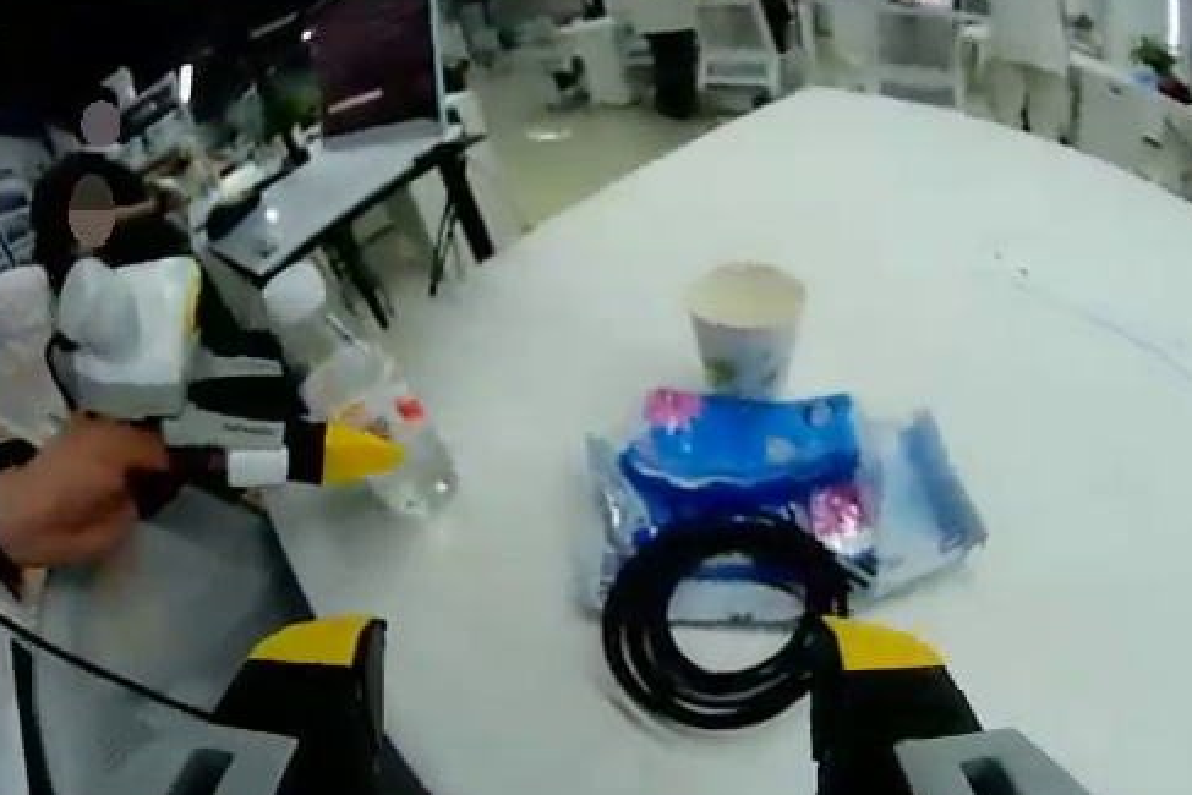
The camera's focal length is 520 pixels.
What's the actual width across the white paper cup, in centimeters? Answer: 5.9 centimeters
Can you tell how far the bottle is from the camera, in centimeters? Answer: 25.4 centimeters
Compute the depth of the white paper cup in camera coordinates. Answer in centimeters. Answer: 28.5 centimeters
